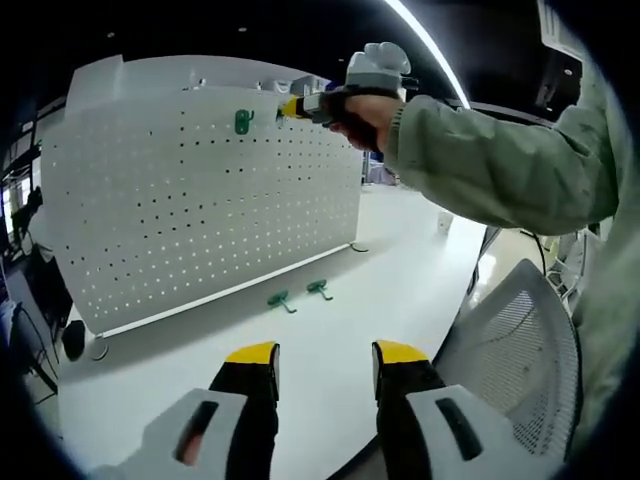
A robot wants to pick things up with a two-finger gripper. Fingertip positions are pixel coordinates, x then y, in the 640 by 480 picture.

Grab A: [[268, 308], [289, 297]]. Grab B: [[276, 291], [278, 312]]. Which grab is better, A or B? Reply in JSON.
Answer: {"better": "B", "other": "slips"}

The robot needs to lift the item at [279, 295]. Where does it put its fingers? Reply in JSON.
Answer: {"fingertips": [[257, 305], [298, 295]]}

